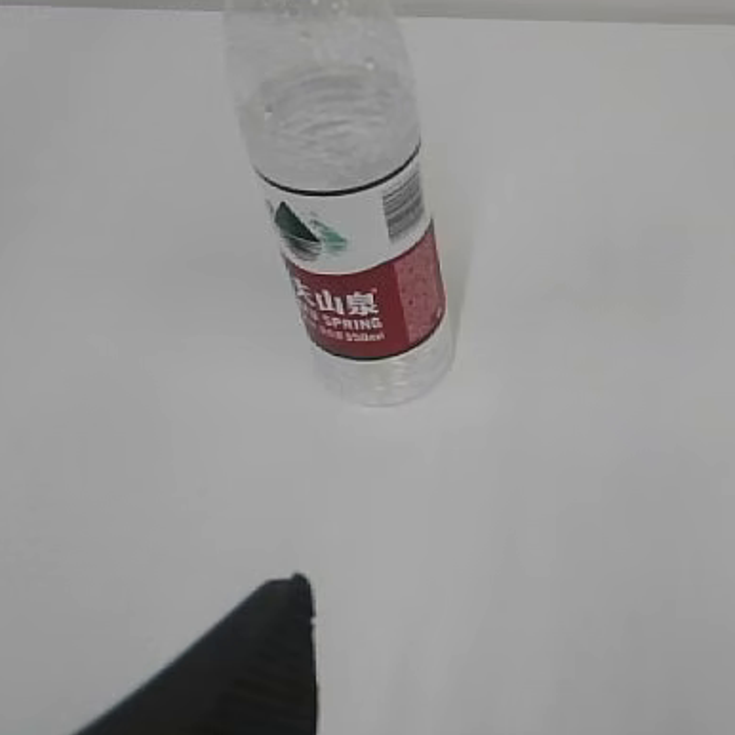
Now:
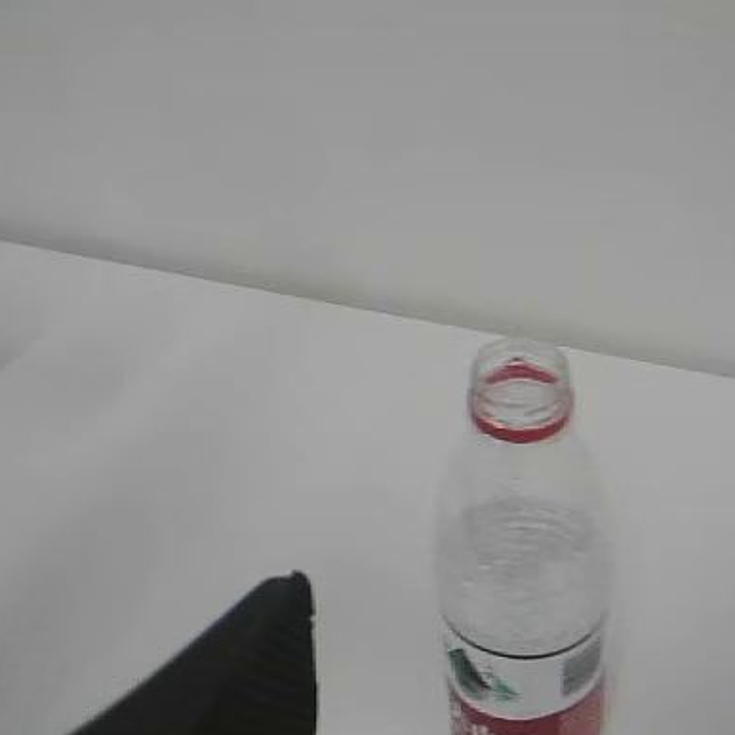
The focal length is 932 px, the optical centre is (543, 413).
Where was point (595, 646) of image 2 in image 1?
[414, 179]
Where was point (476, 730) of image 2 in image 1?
[320, 299]
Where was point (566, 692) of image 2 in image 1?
[394, 235]
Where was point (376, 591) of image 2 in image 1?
[213, 245]
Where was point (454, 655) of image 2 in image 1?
[279, 217]
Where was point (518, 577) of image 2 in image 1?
[318, 100]
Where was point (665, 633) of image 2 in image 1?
[502, 239]
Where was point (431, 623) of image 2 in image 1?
[274, 263]
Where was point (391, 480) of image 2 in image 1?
[210, 149]
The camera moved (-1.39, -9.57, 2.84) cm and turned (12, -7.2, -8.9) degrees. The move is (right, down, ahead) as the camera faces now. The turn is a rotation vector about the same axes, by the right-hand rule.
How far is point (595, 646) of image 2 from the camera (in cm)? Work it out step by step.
Same point in image 1: (414, 179)
Lens distortion: small
Corrected for the turn = (414, 179) rotated by (-12, 7.2, 8.9) degrees = (555, 372)
Parallax in y = 372 − 646 = -274 px
Pixels from centre = 372 − 413 = -41 px
Depth = (focal length × move down − pixels from centre × move ahead) ÷ parallax = (932 × (-9.57) − (-41) × 2.84) ÷ (-274) = (-8919.24 − (-116.44)) ÷ (-274) = -8802.8 ÷ (-274) = 32.1 cm
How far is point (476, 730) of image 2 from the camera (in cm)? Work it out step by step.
Same point in image 1: (320, 299)
Lens distortion: small
Corrected for the turn = (320, 299) rotated by (-12, 7.2, 8.9) degrees = (447, 471)
Parallax in y = 471 − 730 = -259 px
Pixels from centre = 471 − 413 = 58 px
Depth = (focal length × move down − pixels from centre × move ahead) ÷ parallax = (932 × (-9.57) − 58 × 2.84) ÷ (-259) = (-8919.24 − 164.72) ÷ (-259) = -9083.96 ÷ (-259) = 35.1 cm
